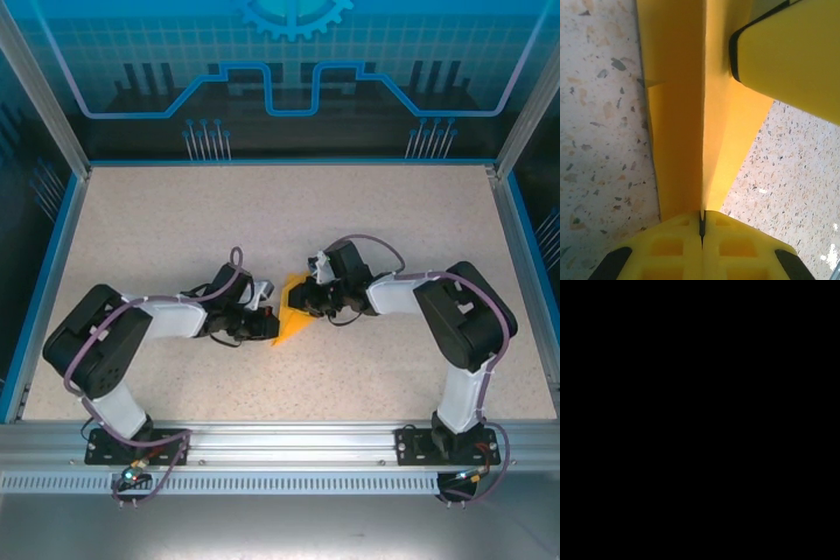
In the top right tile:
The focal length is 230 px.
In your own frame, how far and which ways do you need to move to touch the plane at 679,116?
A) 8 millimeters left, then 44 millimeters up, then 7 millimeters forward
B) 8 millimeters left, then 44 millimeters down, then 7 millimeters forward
A
